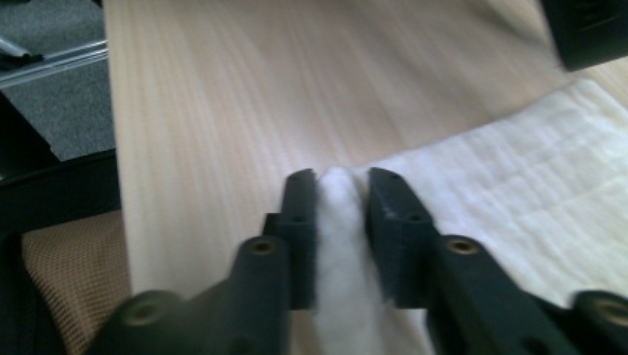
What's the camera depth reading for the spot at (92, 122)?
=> 93.5 centimetres
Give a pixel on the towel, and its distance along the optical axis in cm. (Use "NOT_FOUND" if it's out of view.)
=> (519, 193), 11.2 centimetres
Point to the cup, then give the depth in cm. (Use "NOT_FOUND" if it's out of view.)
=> NOT_FOUND
